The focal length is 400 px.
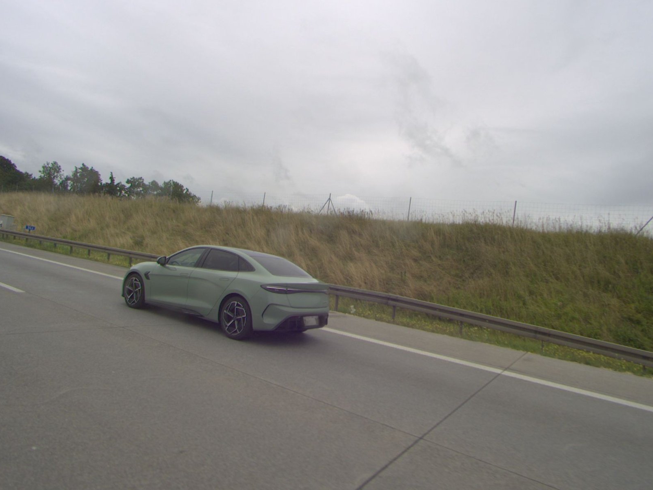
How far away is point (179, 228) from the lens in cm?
2718

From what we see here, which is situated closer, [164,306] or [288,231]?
[164,306]

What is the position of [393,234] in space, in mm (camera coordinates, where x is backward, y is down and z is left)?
(-19632, -506, -3298)

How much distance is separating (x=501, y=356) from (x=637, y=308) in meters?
7.12

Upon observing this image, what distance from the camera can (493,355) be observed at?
8.20m

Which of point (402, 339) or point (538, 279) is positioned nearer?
point (402, 339)

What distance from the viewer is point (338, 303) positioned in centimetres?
596

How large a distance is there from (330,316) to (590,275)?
1212cm

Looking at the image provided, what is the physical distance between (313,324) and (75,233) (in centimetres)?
3146

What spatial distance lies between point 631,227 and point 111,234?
30.4m

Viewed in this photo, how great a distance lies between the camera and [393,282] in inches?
629

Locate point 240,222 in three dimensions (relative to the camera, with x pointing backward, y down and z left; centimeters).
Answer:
(-2520, -135, 531)

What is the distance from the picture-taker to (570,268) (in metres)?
14.2

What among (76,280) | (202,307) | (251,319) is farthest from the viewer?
(76,280)

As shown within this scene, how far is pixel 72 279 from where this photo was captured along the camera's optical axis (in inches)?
461

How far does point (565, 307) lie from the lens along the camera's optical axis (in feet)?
42.0

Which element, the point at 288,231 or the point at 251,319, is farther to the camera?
the point at 288,231

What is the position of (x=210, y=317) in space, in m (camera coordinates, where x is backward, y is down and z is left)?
(-7.02, 1.21, 2.01)

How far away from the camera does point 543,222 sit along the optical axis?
1691 cm

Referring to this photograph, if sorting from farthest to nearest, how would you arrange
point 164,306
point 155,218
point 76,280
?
point 155,218 > point 76,280 > point 164,306

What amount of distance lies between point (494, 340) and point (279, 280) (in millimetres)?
7218

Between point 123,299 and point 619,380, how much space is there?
10238 mm

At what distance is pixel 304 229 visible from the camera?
22347 mm
